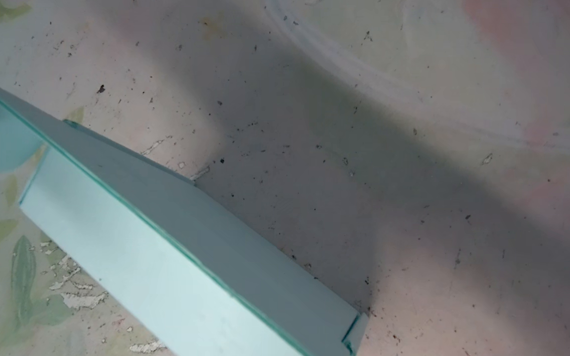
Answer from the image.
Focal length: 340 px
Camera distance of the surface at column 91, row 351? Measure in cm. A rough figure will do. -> It's 25cm away.
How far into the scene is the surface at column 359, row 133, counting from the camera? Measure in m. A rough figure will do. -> The surface at column 359, row 133 sits about 0.23m away.
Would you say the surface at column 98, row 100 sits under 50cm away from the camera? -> Yes
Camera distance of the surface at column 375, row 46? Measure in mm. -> Looks like 245mm.
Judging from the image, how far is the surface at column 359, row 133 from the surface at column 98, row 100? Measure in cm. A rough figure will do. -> Looks like 21cm.
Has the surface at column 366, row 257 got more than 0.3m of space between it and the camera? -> No
